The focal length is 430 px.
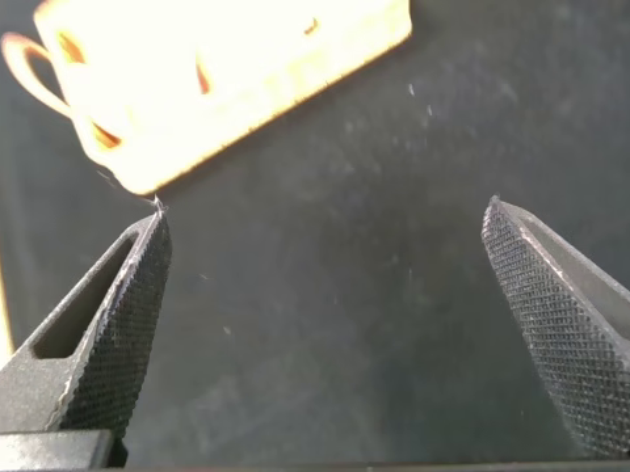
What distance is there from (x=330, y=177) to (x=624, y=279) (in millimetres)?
271

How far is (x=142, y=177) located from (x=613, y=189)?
467mm

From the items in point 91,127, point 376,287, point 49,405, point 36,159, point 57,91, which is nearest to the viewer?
point 49,405

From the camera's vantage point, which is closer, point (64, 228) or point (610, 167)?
point (610, 167)

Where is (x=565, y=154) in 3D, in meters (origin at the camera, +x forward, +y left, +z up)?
(0.410, -0.236, 0.077)

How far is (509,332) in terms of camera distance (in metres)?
0.355

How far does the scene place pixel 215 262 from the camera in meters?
0.432

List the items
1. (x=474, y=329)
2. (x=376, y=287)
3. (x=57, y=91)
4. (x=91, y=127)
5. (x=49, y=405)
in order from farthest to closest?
(x=57, y=91) → (x=91, y=127) → (x=376, y=287) → (x=474, y=329) → (x=49, y=405)

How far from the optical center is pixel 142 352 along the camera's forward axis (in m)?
0.095

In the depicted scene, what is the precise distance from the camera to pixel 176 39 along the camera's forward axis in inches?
22.38

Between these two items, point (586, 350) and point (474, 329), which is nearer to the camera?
point (586, 350)

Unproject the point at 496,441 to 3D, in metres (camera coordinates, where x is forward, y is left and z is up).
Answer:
(0.326, -0.137, -0.155)

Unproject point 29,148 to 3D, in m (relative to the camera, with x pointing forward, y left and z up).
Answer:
(0.551, 0.387, 0.118)

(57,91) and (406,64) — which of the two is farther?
(57,91)

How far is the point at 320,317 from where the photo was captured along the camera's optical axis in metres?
0.389

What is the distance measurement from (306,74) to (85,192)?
11.80 inches

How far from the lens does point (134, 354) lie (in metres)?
0.091

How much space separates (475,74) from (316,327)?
32.0 cm

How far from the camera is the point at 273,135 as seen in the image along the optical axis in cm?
48.5

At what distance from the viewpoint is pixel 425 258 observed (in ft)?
1.287

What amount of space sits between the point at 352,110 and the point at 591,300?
0.421 metres

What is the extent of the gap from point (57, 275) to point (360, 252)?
1.105 ft

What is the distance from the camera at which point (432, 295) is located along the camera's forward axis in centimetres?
37.8
